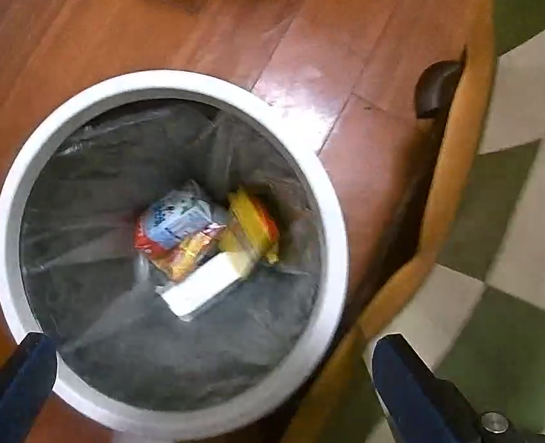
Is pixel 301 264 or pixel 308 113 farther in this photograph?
pixel 308 113

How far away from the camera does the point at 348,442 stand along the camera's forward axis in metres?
0.189

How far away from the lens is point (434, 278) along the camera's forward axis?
224 mm

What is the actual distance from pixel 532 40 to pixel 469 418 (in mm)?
220

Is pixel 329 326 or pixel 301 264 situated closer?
pixel 329 326

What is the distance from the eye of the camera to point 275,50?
1.717 feet

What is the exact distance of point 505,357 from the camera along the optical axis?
0.117 metres

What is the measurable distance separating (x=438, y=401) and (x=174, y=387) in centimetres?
26.0

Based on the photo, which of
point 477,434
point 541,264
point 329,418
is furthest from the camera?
point 329,418

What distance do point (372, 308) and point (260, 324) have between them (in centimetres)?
11.7

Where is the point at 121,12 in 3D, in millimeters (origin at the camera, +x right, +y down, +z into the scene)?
(-225, -329, 531)

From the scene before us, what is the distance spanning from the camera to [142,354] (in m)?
0.334

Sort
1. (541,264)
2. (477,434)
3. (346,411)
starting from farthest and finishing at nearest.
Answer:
(346,411)
(541,264)
(477,434)

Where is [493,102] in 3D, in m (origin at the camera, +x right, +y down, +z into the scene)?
(0.149, -0.077, 0.228)

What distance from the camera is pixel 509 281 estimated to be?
140mm

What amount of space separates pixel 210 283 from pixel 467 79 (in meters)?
0.328

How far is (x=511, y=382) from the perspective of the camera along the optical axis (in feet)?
0.351

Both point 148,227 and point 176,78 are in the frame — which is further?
point 148,227

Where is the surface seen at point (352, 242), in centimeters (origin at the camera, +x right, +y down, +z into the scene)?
(10.3, 2.6, 51.2)

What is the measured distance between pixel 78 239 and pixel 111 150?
92mm

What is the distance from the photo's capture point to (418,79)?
51.4 cm

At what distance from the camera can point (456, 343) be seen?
6.19 inches

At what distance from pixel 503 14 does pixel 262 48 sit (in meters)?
0.364
